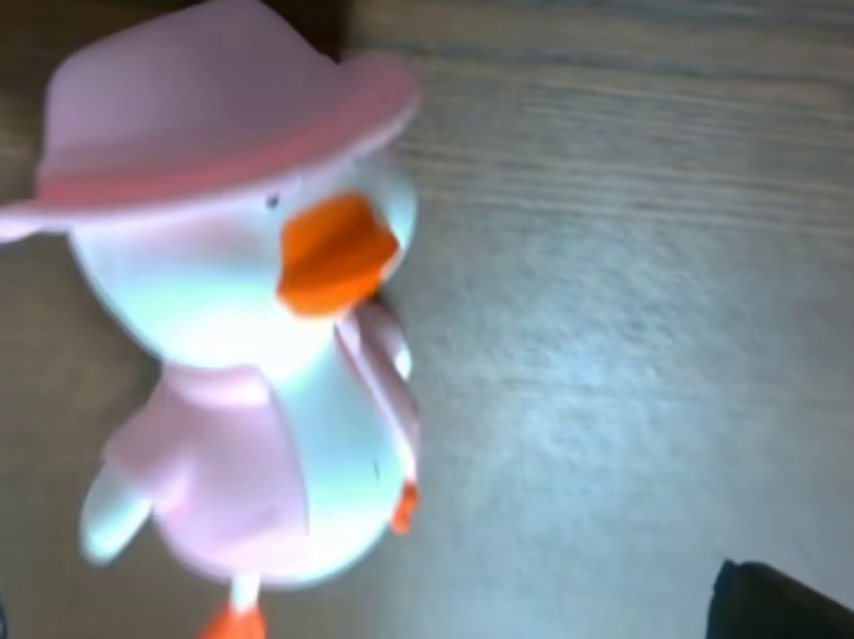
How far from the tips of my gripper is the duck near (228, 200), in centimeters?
5.2 centimeters
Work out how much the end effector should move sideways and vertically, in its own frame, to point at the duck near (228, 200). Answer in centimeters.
1.7 centimeters to the left, then 4.5 centimeters up
